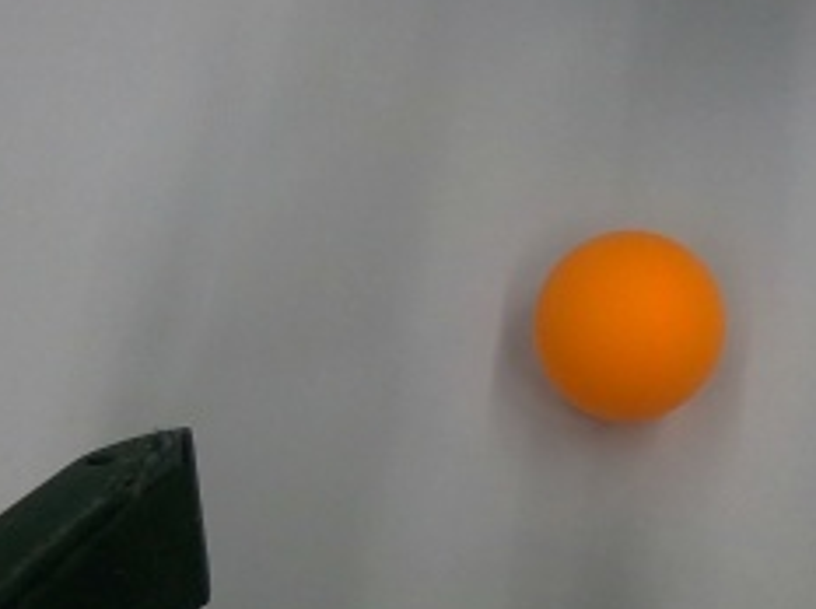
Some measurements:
gripper aperture needed for the ball seen at column 628, row 323? No need to be exact. Spell it out. Four centimetres
